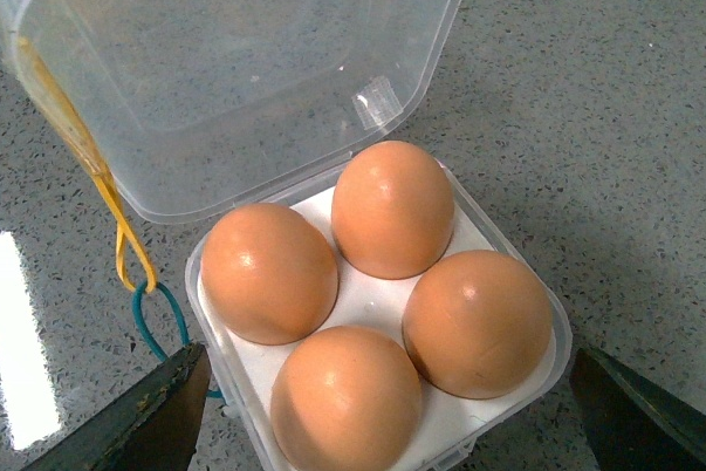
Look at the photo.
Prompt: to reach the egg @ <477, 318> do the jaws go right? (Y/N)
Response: Y

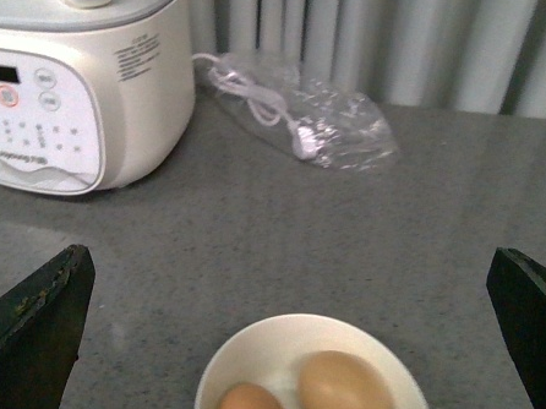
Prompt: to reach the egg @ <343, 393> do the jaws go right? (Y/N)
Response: Y

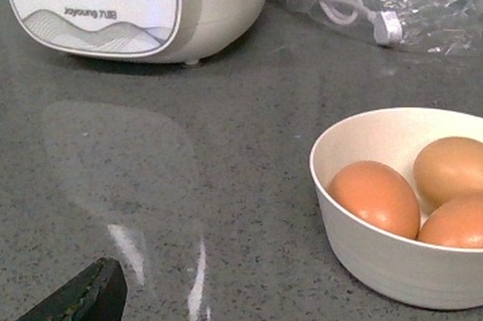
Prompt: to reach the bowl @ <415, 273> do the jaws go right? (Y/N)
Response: Y

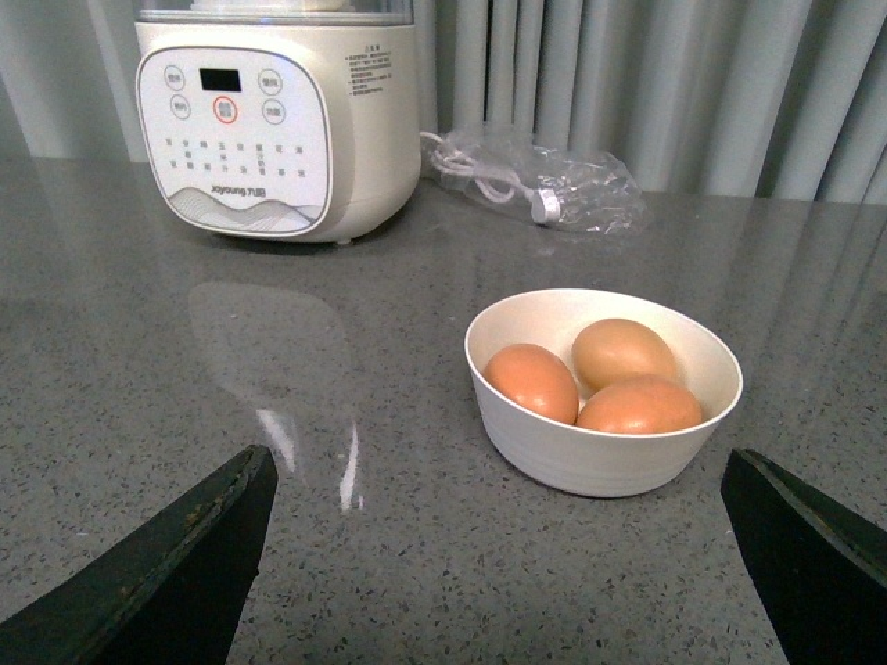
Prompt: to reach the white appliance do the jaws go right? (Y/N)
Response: N

